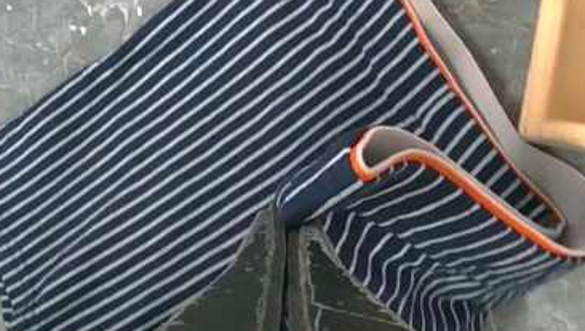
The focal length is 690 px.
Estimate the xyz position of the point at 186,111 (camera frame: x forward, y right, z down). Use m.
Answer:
(0.300, -0.046, -0.024)

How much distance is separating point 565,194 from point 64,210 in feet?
0.71

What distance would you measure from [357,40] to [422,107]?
0.04 metres

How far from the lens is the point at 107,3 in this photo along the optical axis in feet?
1.04

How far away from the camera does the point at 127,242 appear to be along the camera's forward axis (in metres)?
0.31

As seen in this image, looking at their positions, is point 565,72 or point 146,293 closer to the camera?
point 565,72

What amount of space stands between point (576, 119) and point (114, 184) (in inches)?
7.66

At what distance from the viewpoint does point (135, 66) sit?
0.999ft

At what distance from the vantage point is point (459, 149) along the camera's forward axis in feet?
0.82

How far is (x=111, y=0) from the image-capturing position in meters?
0.32

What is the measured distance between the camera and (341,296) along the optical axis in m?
0.10

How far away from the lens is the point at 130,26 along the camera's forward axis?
0.31 metres

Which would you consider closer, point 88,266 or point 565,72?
point 565,72

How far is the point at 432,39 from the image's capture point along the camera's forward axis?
0.25 m

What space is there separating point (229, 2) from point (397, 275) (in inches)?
5.23

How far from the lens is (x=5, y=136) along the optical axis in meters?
0.33

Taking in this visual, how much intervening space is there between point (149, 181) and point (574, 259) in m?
0.18

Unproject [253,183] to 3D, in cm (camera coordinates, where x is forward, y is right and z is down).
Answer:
(28.7, -1.6, 0.7)

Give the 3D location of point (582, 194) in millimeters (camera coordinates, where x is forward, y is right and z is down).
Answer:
(238, 100, 10)

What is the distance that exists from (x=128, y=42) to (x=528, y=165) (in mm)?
171
